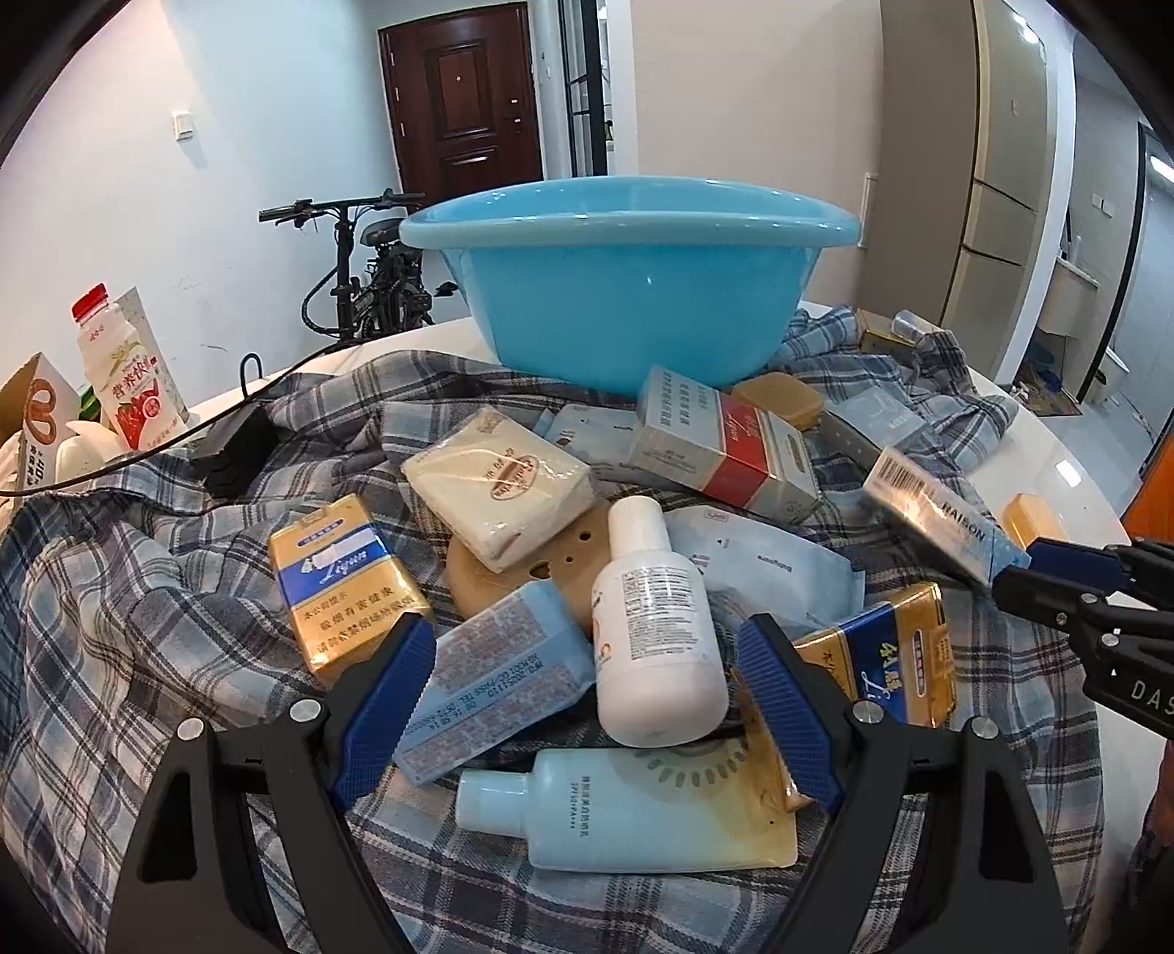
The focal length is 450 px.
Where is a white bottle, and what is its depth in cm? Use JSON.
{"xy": [652, 624], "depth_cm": 12.5}
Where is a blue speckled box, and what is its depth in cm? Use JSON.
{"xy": [499, 674], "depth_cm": 13.3}
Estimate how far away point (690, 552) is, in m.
0.171
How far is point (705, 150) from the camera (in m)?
1.068
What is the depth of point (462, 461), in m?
0.186
